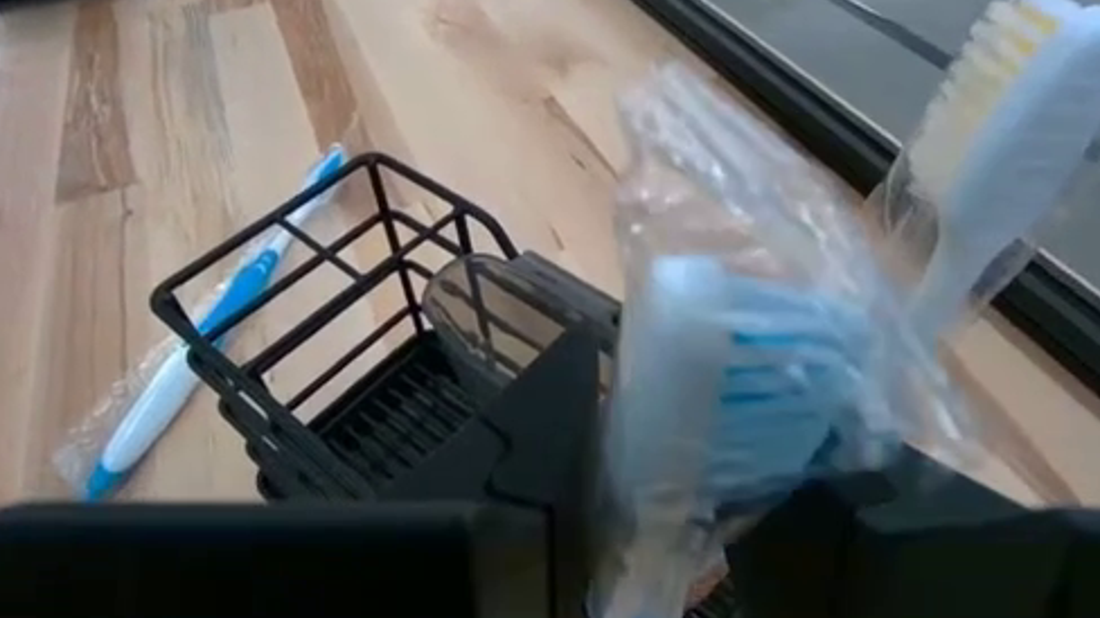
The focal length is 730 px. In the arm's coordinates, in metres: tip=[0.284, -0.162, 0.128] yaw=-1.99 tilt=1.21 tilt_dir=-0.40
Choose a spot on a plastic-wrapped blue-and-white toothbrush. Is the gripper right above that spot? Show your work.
Plastic-wrapped blue-and-white toothbrush: at (695, 352)
Spot straight below the gripper: below the picture
Offset right in the picture ≈ 0.001 m
Offset up in the picture ≈ -0.028 m, ignoring height (the point only appears above the landing spot because of the viewpoint)
Picture right, in the arm's axes = (cos(yaw), sin(yaw)) = (cos(-1.99), sin(-1.99)) = (-0.407, -0.913)
Picture up, in the arm's axes = (-sin(yaw), cos(yaw)) = (0.913, -0.407)
Move = offset right × picture right + offset up × picture up = 0.001 × (-0.407, -0.913) + (-0.028) × (0.913, -0.407) = (-0.026, 0.010) m
Goal = tip + move = (0.284, -0.162) + (-0.026, 0.010) = (0.258, -0.152) m
Distance to move = √((-0.026)² + 0.010²) = 0.028 m
Lined up (within 0.02 m)? 0.028 ≥ 0.02, so no
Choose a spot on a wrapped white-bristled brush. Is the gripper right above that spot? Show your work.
Wrapped white-bristled brush: at (1024, 71)
Spot straight below the gripper: below the picture
Offset right in the picture ≈ 0.039 m
Offset up in the picture ≈ 0.001 m
Picture right, in the arm's axes = (cos(yaw), sin(yaw)) = (cos(-1.99), sin(-1.99)) = (-0.407, -0.913)
Picture up, in the arm's axes = (-sin(yaw), cos(yaw)) = (0.913, -0.407)
Move = offset right × picture right + offset up × picture up = 0.039 × (-0.407, -0.913) + 0.001 × (0.913, -0.407) = (-0.015, -0.036) m
Goal = tip + move = (0.284, -0.162) + (-0.015, -0.036) = (0.269, -0.198) m
Distance to move = √((-0.015)² + (-0.036)²) = 0.039 m
Lined up (within 0.02 m)? 0.039 ≥ 0.02, so no
